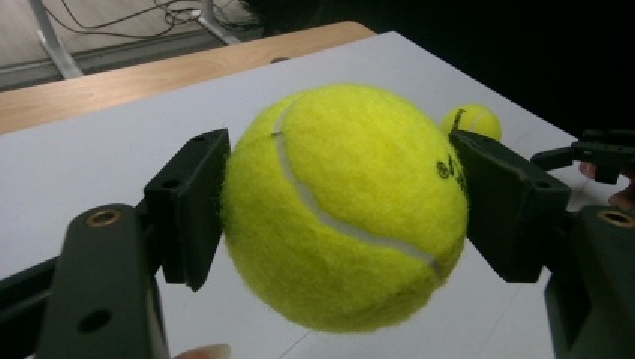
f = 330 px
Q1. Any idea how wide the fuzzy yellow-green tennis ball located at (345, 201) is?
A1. From the image, the width of the fuzzy yellow-green tennis ball located at (345, 201) is estimated at 5.4cm.

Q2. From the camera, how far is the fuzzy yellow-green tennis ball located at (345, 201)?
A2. The fuzzy yellow-green tennis ball located at (345, 201) is at a depth of 5.9cm.

